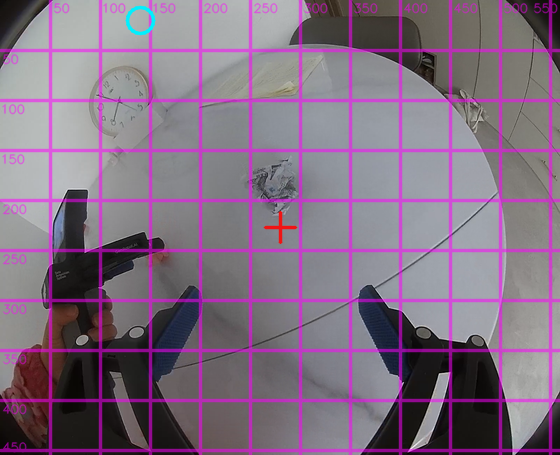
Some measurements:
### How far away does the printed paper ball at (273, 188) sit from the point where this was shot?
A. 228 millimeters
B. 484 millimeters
A

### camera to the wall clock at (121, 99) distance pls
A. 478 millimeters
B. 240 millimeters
A

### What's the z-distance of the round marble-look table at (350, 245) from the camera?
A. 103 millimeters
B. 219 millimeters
B

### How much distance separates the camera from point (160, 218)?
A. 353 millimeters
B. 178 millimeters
A

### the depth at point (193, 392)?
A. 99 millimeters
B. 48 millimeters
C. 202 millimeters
C

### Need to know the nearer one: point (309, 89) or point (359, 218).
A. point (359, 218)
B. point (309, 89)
A

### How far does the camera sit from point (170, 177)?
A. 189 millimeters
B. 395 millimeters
B

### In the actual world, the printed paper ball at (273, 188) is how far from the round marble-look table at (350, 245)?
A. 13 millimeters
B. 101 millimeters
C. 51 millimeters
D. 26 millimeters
B

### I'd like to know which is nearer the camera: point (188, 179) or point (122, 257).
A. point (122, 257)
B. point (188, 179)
A

